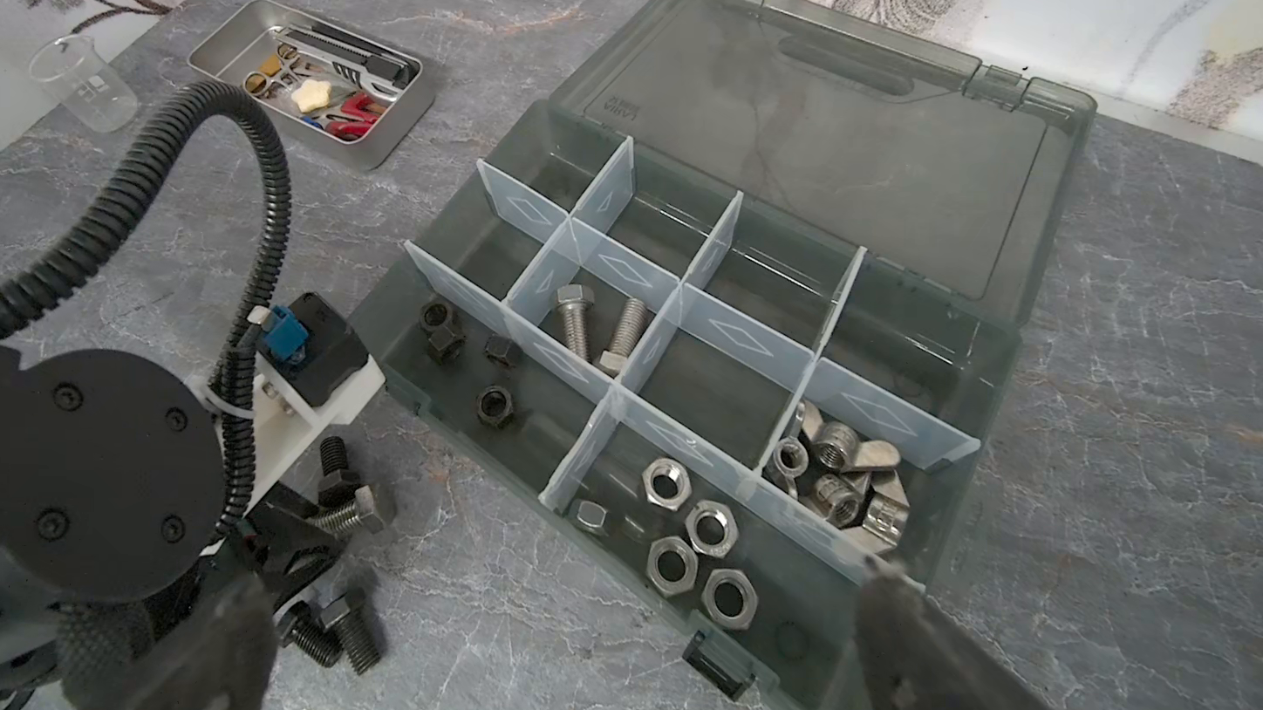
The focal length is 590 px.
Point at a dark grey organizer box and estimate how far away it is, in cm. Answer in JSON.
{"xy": [759, 133], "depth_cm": 41.3}
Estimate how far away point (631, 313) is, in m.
0.34
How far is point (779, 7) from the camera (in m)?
0.46
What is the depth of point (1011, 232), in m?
0.35
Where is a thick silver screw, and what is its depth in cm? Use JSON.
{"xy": [572, 297], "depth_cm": 34.6}
